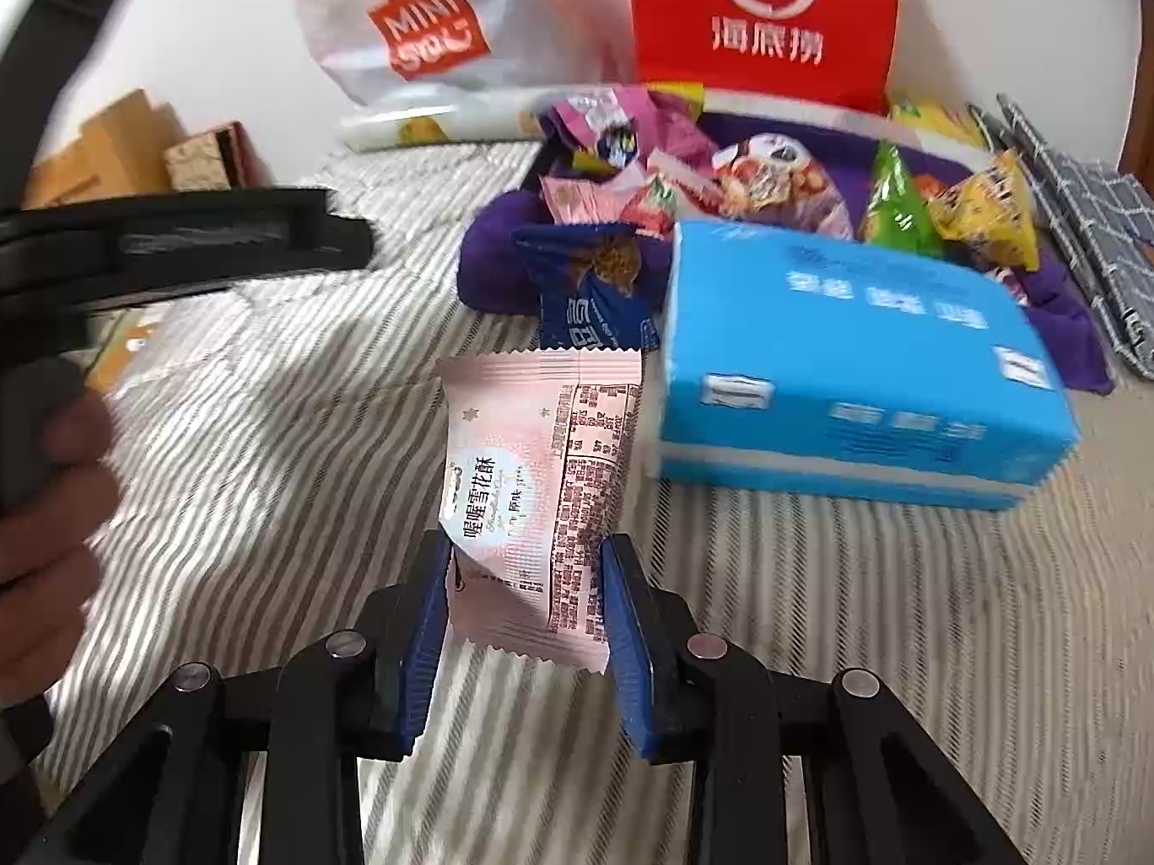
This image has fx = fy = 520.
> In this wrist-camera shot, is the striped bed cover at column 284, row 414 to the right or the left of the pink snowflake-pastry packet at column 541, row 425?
left
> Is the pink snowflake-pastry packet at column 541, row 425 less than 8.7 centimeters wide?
yes
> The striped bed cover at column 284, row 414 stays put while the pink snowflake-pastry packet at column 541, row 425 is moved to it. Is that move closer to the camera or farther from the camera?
farther
